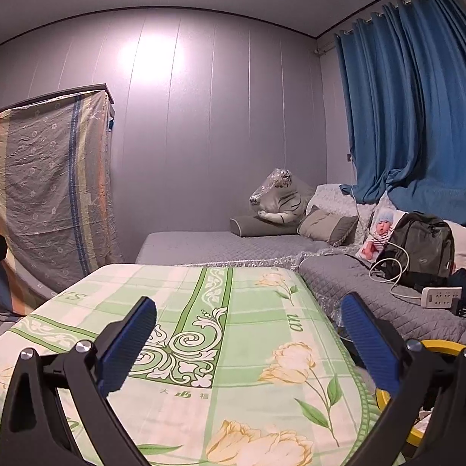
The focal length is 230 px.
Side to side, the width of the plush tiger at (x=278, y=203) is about 48.8cm.
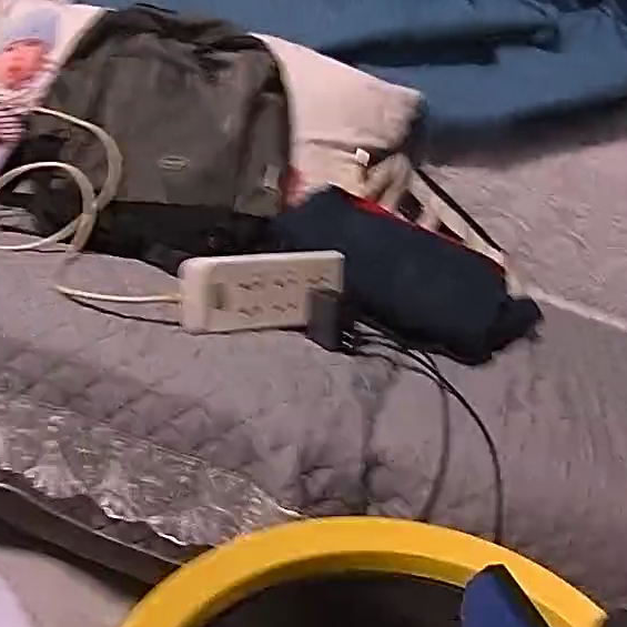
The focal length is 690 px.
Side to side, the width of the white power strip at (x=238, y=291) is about 8.1cm.
